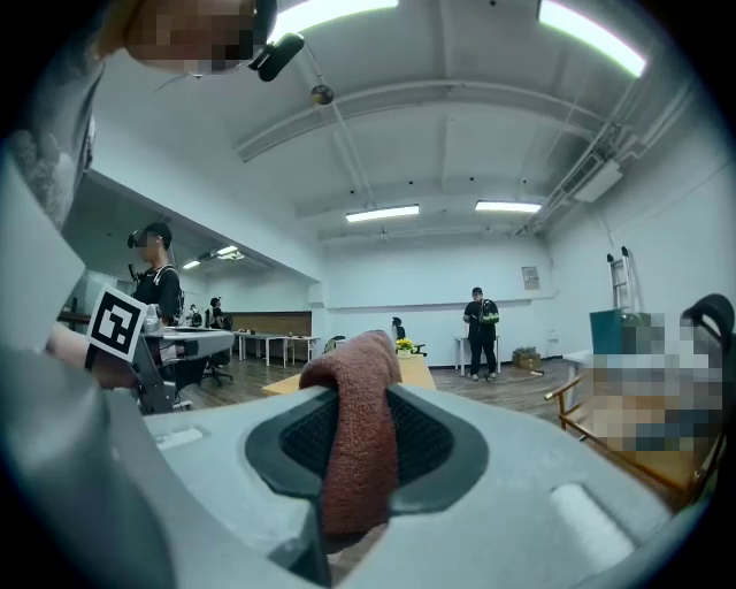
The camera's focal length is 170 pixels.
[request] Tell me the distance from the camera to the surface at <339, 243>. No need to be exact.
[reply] 4.3 m
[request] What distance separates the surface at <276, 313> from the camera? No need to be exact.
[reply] 4.7 m
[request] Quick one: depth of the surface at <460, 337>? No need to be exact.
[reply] 3.2 m
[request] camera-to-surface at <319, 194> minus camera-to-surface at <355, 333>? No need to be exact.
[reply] -1.2 m
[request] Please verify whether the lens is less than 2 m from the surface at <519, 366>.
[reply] Nope
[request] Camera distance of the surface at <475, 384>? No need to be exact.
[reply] 2.4 m
